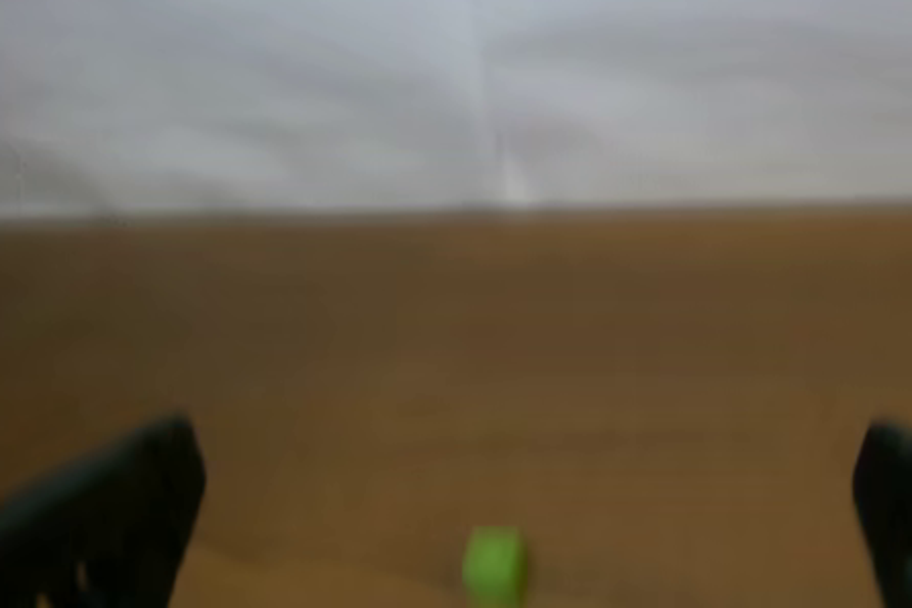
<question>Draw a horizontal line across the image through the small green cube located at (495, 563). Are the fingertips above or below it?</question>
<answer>above</answer>
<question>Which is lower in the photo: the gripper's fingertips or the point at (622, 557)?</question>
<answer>the point at (622, 557)</answer>
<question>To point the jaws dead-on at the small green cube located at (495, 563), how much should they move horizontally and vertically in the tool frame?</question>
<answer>1.8 centimetres left; 23.0 centimetres down</answer>
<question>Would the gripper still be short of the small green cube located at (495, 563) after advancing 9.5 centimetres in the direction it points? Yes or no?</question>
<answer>yes</answer>
